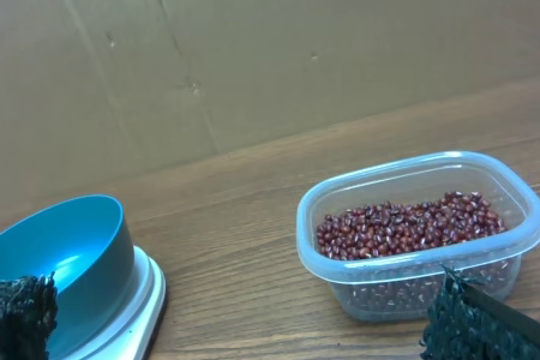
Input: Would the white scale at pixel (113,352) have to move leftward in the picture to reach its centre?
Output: no
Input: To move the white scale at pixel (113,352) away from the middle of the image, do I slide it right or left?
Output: left
